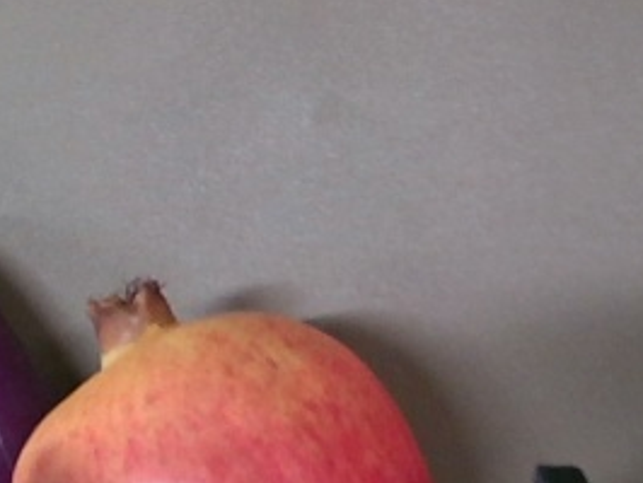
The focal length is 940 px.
Could you figure out which of the surface at (122, 298) and the surface at (221, 447) is farther away? the surface at (122, 298)
How far are the surface at (122, 298) and the surface at (47, 112) from each other? 0.074 meters
Camera distance of the surface at (76, 404)? 0.166 meters
Between the surface at (22, 281) and the surface at (361, 472), which is further from where the shot was taken? the surface at (22, 281)
camera to the surface at (47, 112) distance pls 0.236 meters
How far from the camera would you say the surface at (22, 114) is? 0.238 meters
